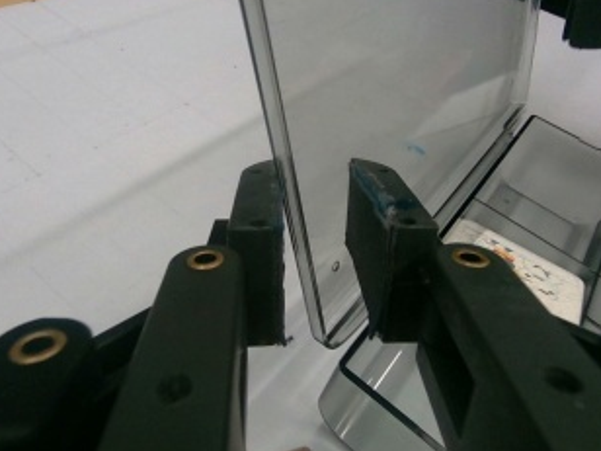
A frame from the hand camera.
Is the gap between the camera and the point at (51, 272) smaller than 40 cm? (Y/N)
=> Y
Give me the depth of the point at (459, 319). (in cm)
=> 6.3 cm
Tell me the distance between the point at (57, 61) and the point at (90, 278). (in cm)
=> 16.1 cm
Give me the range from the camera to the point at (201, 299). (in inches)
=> 2.5 in
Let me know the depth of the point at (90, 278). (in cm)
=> 16.7 cm
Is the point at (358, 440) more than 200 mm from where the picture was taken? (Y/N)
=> N
